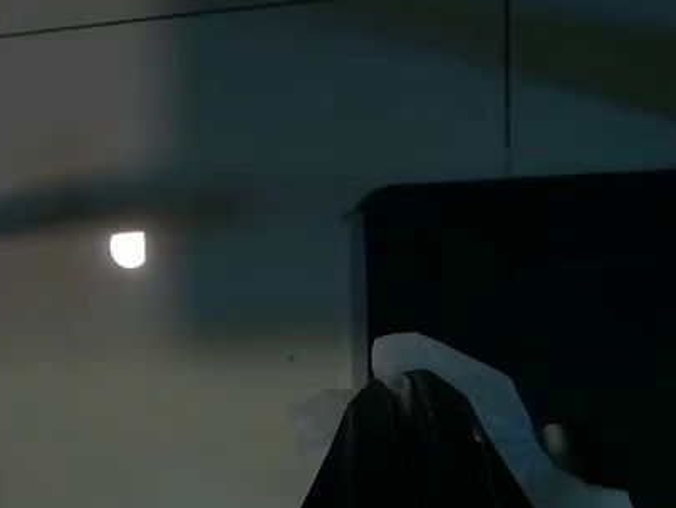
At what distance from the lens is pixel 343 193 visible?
0.695 m

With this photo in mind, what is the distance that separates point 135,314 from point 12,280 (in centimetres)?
16.5

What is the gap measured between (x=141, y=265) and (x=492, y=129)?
0.399m

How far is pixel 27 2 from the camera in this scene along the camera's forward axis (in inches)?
32.21

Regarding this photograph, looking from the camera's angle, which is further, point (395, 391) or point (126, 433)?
point (126, 433)

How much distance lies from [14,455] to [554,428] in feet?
1.974

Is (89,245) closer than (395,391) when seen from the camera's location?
No

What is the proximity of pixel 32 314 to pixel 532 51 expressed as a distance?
2.007 ft

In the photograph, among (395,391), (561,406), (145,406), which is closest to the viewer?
(395,391)

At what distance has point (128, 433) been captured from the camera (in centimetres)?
73.7

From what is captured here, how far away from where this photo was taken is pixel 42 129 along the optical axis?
0.801 m

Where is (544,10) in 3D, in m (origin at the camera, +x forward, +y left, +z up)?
(0.673, -0.199, 0.233)

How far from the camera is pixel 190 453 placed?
71.4cm

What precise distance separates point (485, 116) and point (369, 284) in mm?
198

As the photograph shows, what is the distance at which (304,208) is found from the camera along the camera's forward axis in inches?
27.71

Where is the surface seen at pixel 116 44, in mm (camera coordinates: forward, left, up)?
(787, 250, 235)

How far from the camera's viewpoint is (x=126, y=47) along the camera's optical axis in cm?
78.4

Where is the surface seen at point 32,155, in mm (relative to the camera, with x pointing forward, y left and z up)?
(801, 355, 113)

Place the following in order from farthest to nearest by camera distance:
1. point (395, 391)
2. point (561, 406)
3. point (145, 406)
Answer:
1. point (145, 406)
2. point (561, 406)
3. point (395, 391)

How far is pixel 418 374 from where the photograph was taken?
10.4 cm

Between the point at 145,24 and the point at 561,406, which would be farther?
the point at 145,24

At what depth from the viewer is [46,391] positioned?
0.769 m

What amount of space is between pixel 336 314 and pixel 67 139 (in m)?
0.379
